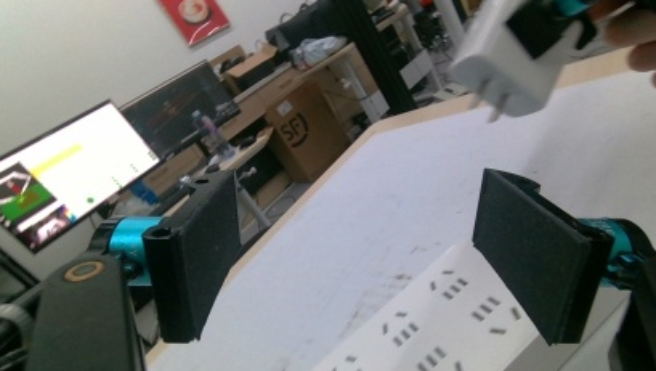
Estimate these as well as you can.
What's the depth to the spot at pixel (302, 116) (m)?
Depth: 2.806m.

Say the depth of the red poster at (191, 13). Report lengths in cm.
Estimated at 319.2cm.

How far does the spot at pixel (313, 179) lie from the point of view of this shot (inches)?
That's 111.1in.

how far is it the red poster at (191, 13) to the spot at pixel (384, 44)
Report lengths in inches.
About 98.5in apart.

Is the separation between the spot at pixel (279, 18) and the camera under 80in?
No

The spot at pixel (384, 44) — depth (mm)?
1440mm, roughly.

